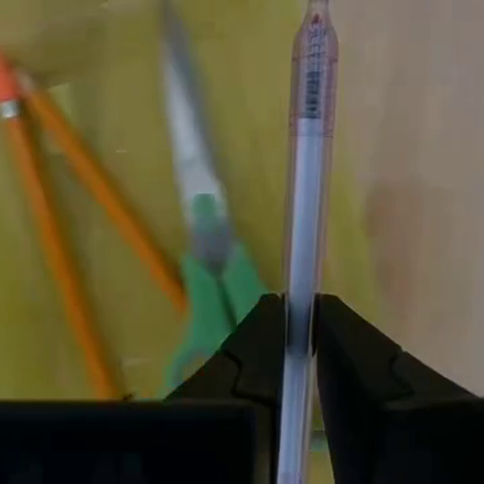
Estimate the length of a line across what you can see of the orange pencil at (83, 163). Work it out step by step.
True size ≈ 11.2 cm
Edge pixels: (15, 71), (186, 302)
Size in the image = sqrt((186 - 15)^2 + (302 - 71)^2) = 287 px
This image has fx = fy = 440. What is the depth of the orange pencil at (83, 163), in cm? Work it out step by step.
Distance = focal length * true size / size in the image = 440 * 11.2 / 287 = 17.2 cm
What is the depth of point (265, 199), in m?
0.169
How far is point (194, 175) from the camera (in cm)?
16.6
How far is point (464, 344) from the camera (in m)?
0.173
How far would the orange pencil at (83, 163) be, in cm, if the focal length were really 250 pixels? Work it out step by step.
Distance = focal length * true size / size in the image = 250 * 11.2 / 287 = 9.8 cm
